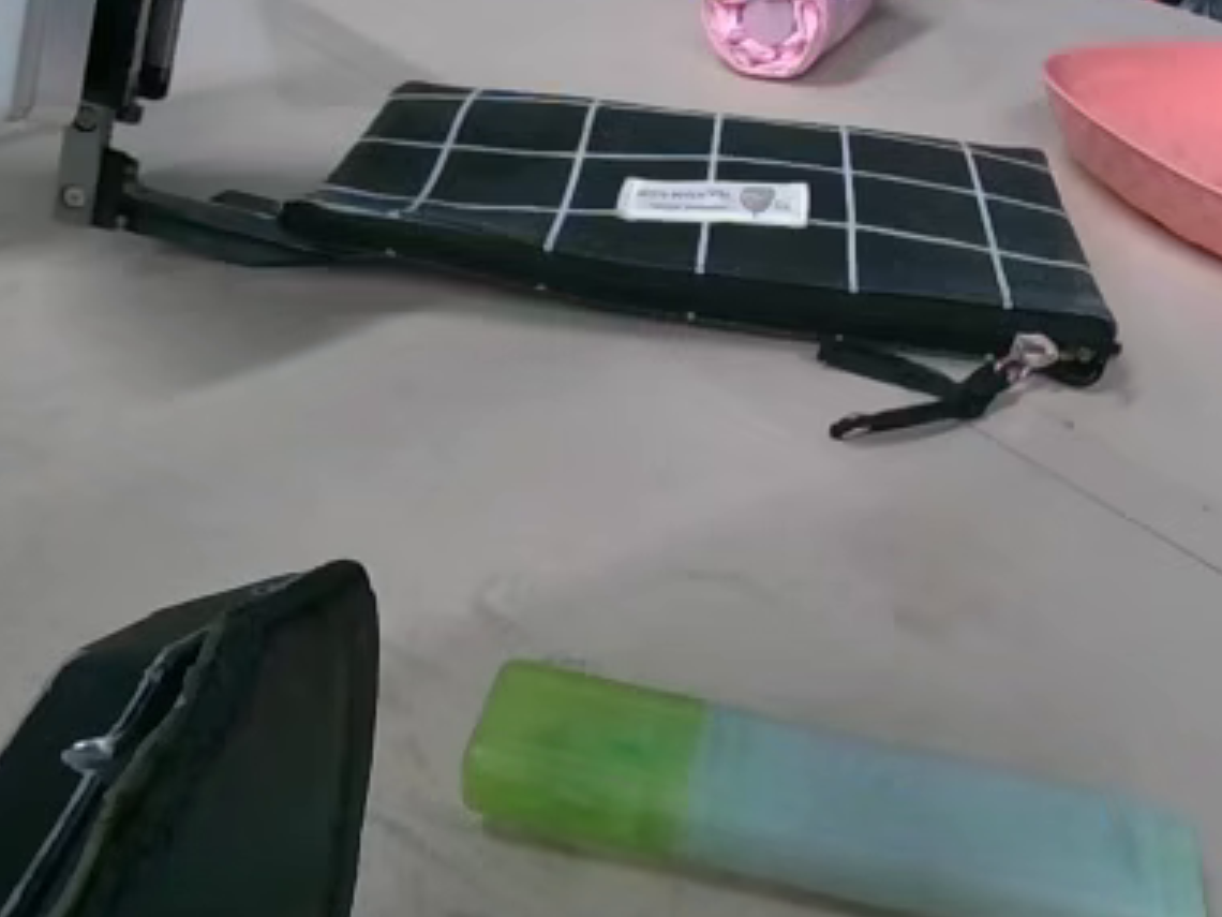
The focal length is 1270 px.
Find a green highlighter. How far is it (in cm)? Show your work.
Position in the image: (593, 764)
Edges: (473, 737), (1205, 897)
Apparent size = sqrt((1205 - 473)**2 + (897 - 737)**2) = 749 px
True size ~ 11.0 cm
Depth = focal length * true size / apparent size = 1270 * 11.0 / 749 = 18.7 cm
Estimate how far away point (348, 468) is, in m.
0.27
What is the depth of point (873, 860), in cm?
18.5
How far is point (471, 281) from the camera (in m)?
0.34
